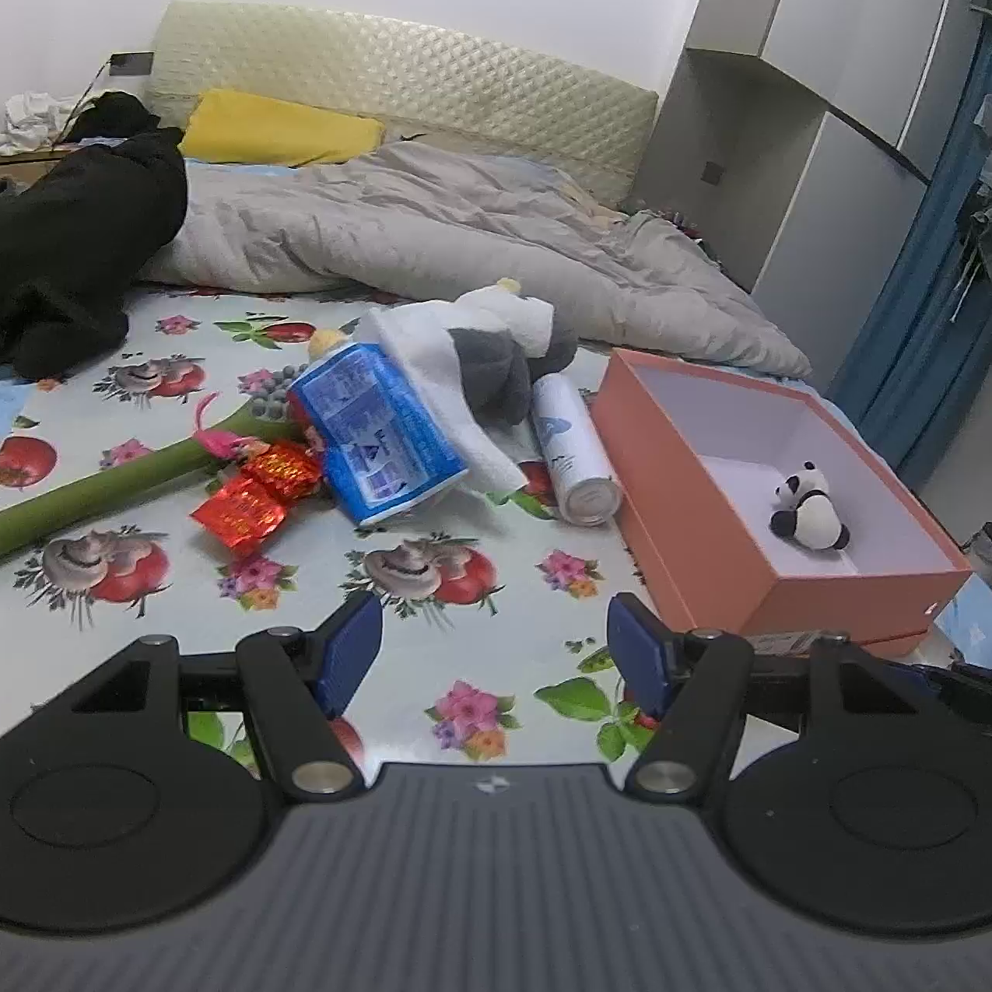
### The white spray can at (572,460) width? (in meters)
My estimate is 0.059 m.

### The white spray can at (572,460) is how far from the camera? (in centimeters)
54.8 cm from the camera.

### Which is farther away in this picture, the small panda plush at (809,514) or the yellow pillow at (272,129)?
The yellow pillow is further away.

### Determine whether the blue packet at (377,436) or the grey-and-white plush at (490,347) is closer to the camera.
The blue packet is nearer the lens.

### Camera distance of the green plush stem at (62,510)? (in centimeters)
35.4 cm.

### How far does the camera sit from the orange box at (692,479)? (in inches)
17.9 in from the camera.

